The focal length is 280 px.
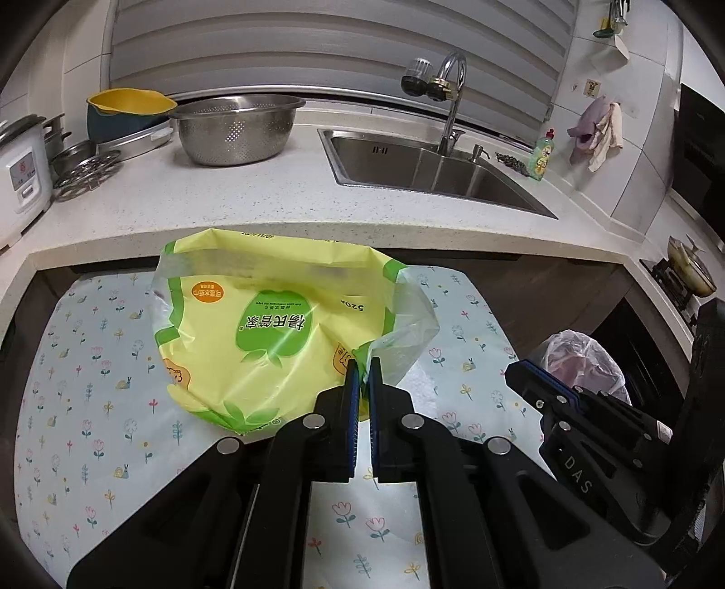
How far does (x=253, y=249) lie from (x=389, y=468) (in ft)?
0.410

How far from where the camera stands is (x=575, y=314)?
2.735 feet

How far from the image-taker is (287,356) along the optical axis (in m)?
0.135

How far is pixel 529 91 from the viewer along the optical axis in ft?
2.457

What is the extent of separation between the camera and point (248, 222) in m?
0.310

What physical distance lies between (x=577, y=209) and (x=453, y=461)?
42.64 inches

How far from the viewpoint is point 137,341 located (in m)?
0.240

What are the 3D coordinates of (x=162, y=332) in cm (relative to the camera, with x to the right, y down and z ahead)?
(-11.5, 2.2, 12.9)

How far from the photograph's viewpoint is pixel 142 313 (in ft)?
0.876

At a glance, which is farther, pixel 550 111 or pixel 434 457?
pixel 550 111

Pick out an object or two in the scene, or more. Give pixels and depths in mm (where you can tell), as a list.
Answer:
- crumpled yellow-green plastic bag [272,335]: 142 mm
- flower-print table [91,408]
- towel [422,390]: 267 mm

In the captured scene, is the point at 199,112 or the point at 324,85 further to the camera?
the point at 324,85

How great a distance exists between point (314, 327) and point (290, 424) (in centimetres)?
6.9

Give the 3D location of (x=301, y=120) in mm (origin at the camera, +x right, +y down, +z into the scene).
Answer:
(-184, -510, 692)

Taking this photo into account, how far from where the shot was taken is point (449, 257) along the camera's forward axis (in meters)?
0.433

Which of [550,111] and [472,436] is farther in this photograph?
[550,111]

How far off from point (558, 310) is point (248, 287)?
92.1 cm

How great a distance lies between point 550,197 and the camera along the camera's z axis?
2.378 feet
